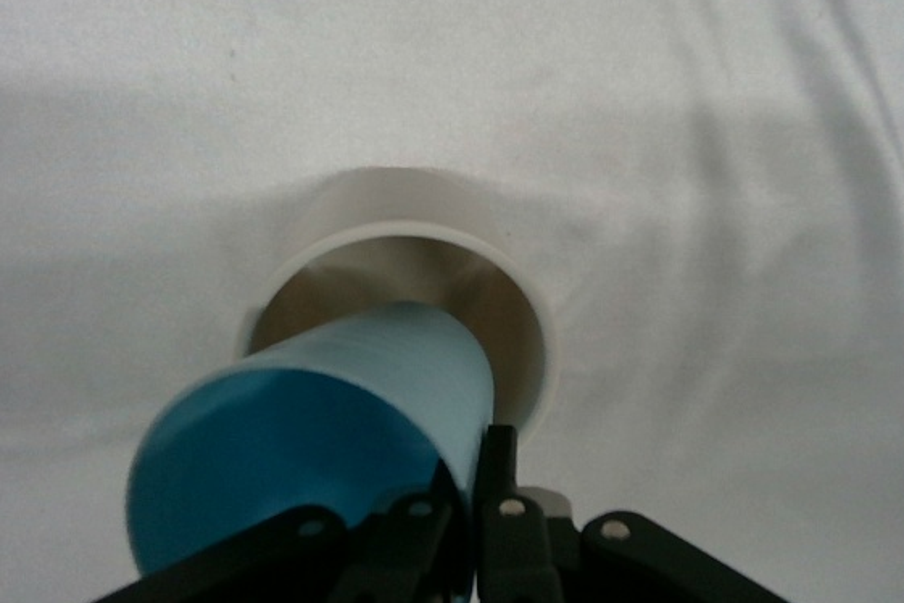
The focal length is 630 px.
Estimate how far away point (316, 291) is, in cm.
25.8
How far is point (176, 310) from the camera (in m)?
0.249
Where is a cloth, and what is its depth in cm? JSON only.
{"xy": [729, 78], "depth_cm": 27.2}
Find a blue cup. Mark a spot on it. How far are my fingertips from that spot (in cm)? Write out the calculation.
Where the fingertips would meet: pixel (481, 478), depth ≈ 16.4 cm
Blue cup: pixel (342, 416), depth ≈ 20.7 cm
Ahead = object depth - fingertip depth = 20.7 - 16.4 = 4.3 cm
Right of the fingertips ≈ -4.9 cm
Down from the fingertips ≈ -0.4 cm
Distance = √(ahead² + right² + down²) = √(4.3² + (-4.9)² + (-0.4)²) = 6.5 cm
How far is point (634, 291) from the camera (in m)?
0.290
